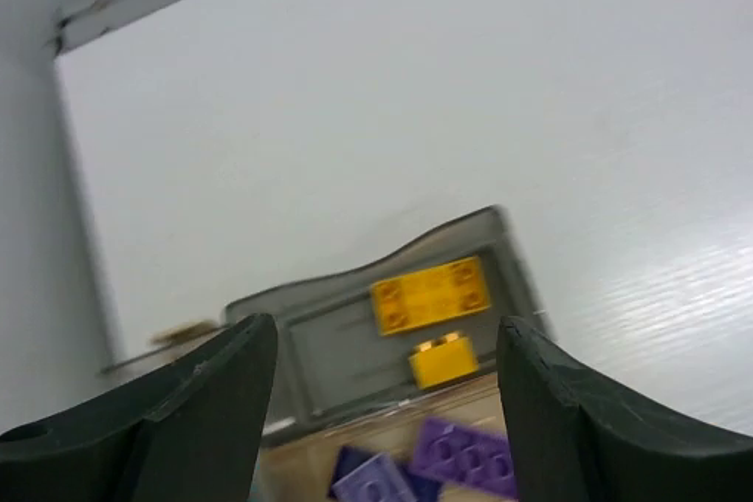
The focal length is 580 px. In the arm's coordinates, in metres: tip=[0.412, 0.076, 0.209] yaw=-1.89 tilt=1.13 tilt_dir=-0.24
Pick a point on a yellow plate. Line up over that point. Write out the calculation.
Yellow plate: pixel (436, 294)
Going straight down, the gripper lands at: (449, 367)
Gap right in the picture ≈ -0.009 m
Gap up in the picture ≈ 0.042 m
Picture right, in the arm's axes = (cos(yaw), sin(yaw)) = (cos(-1.89), sin(-1.89)) = (-0.314, -0.949)
Picture up, in the arm's axes = (-sin(yaw), cos(yaw)) = (0.949, -0.314)
Move = gap right × picture right + gap up × picture up = -0.009 × (-0.314, -0.949) + 0.042 × (0.949, -0.314) = (0.043, -0.005) m
Target = tip + move = (0.412, 0.076) + (0.043, -0.005) = (0.455, 0.071) m
Distance to move = √(0.043² + (-0.005)²) = 0.043 m
Already lined up (within 0.02 m)? 0.043 ≥ 0.02, so no
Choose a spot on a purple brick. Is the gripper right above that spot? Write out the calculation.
Purple brick: pixel (462, 455)
Going straight down, the gripper lands at: (449, 367)
Gap right in the picture ≈ 0.005 m
Gap up in the picture ≈ -0.047 m
Picture right, in the arm's axes = (cos(yaw), sin(yaw)) = (cos(-1.89), sin(-1.89)) = (-0.314, -0.949)
Picture up, in the arm's axes = (-sin(yaw), cos(yaw)) = (0.949, -0.314)
Move = gap right × picture right + gap up × picture up = 0.005 × (-0.314, -0.949) + (-0.047) × (0.949, -0.314) = (-0.046, 0.010) m
Target = tip + move = (0.412, 0.076) + (-0.046, 0.010) = (0.366, 0.086) m
Distance to move = √((-0.046)² + 0.010²) = 0.047 m
Lined up (within 0.02 m)? 0.047 ≥ 0.02, so no
